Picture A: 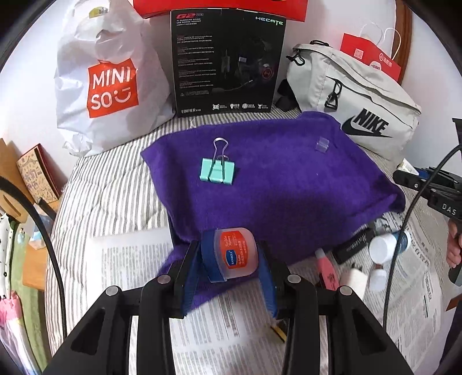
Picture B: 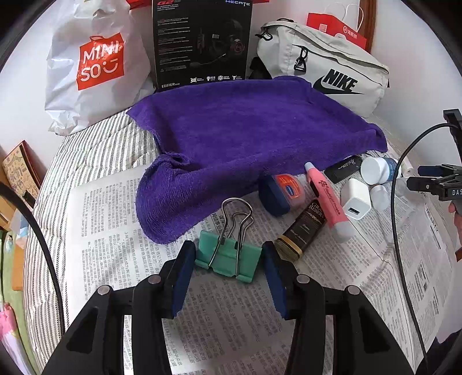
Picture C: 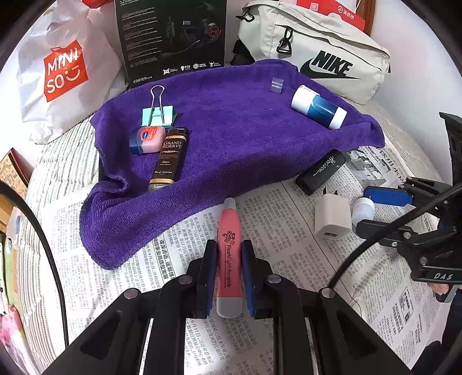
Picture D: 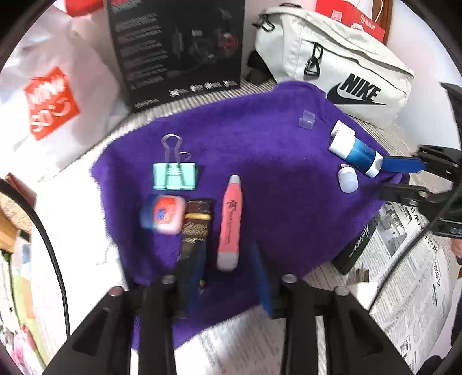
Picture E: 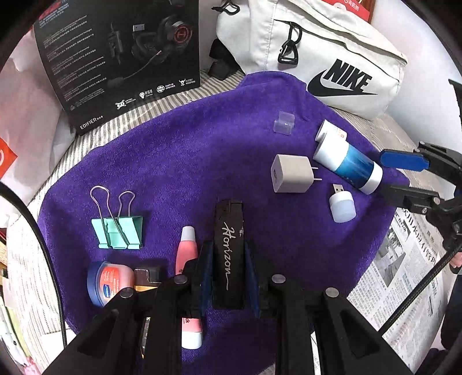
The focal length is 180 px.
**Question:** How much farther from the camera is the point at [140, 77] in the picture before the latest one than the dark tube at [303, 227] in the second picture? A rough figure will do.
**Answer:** 79 millimetres

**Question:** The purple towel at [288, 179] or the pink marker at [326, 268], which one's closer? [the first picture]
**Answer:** The pink marker

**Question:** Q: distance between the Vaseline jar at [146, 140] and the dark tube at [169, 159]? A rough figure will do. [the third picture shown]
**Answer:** ~35 millimetres

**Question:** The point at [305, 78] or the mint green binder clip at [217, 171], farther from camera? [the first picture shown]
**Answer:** The point at [305, 78]

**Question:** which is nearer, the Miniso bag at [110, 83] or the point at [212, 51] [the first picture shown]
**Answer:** The Miniso bag at [110, 83]

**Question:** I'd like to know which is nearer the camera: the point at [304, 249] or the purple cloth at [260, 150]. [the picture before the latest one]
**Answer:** The point at [304, 249]

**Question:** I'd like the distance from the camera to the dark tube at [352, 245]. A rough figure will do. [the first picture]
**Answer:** ~170 millimetres

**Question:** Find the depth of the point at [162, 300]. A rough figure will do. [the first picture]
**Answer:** ~62 millimetres

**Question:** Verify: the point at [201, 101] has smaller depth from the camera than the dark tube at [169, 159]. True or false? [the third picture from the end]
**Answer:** False

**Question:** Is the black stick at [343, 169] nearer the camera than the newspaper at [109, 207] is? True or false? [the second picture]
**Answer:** False

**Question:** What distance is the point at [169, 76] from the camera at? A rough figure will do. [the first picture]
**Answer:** ~268 millimetres

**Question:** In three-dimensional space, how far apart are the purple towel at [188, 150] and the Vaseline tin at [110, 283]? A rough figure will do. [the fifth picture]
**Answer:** ~136 millimetres

